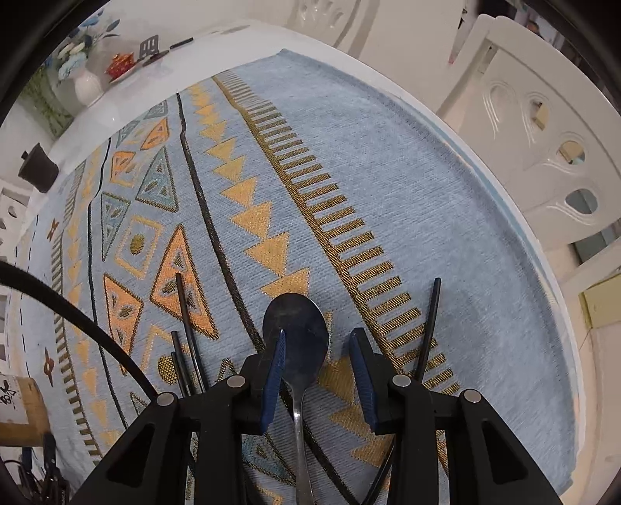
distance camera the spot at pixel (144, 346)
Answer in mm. ~130 mm
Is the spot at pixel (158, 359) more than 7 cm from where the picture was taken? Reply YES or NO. YES
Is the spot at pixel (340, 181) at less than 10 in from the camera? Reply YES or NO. YES
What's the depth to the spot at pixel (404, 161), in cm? ~15.5 cm
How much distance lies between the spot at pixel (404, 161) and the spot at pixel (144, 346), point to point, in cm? ~22.9 cm
